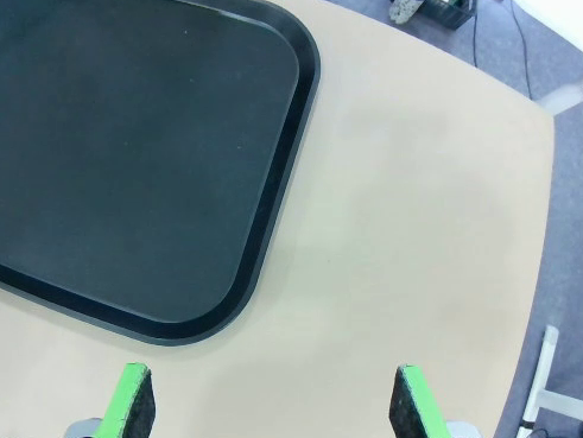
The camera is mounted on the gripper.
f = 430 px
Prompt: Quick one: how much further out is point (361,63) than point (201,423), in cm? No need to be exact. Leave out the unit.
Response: 6

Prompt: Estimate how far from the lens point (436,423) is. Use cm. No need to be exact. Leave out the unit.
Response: 10

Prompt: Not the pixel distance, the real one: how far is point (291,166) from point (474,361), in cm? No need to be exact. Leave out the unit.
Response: 21

